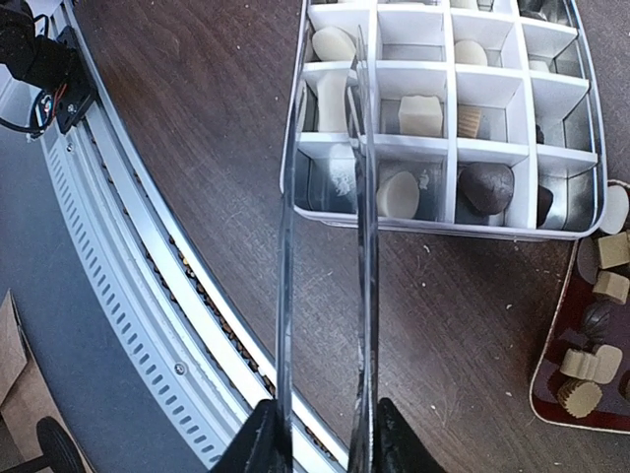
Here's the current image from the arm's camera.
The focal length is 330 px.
Behind the white divided box near (443, 225), at a greater camera distance, sits point (68, 84), by six inches.
Behind point (546, 328), at a greater camera distance, sits point (130, 348), by three inches.
From the lens, the white cube near (420, 115) is about seven inches away.
